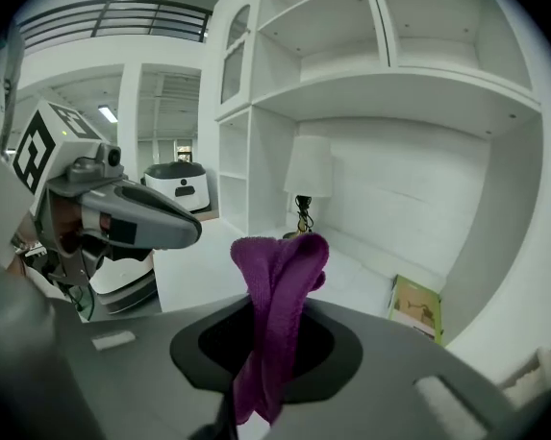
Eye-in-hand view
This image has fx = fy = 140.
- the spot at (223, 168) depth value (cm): 68.7
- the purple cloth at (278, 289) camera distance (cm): 8.5
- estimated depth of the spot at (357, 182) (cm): 46.6
